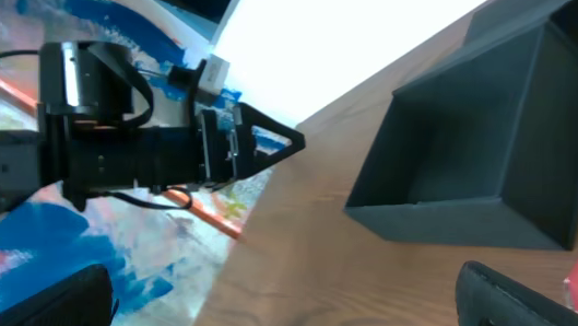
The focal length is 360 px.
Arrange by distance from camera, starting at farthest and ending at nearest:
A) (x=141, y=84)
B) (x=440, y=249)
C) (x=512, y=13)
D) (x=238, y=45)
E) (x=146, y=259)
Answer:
(x=238, y=45)
(x=146, y=259)
(x=512, y=13)
(x=440, y=249)
(x=141, y=84)

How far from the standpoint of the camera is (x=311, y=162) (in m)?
0.85

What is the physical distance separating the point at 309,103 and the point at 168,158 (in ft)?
2.71

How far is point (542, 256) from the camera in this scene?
11.12 inches

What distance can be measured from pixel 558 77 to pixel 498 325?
308 millimetres

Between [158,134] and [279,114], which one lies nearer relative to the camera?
[158,134]

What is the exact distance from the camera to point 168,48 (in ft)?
3.51

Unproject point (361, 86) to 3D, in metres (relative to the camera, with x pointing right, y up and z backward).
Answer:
(0.174, 0.184, -0.861)

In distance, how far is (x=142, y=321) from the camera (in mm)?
889

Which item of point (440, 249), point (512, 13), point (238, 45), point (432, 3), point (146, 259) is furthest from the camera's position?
point (238, 45)

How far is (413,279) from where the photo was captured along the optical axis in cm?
37.9

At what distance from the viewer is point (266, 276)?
0.70 m

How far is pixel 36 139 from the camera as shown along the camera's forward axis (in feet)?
0.87

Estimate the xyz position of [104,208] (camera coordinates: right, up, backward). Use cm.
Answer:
(-48.0, -11.8, -90.5)

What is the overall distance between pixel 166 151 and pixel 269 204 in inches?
25.74

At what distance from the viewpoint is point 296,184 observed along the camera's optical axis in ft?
2.79

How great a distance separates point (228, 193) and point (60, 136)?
790mm

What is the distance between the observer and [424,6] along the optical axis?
67.7 cm

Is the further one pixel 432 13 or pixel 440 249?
pixel 432 13

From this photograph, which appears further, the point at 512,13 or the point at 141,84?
the point at 512,13

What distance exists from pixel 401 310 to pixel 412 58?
0.51m

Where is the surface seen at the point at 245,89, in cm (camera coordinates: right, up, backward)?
(-14.5, 24.3, -116.6)

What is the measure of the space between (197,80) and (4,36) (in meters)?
0.86
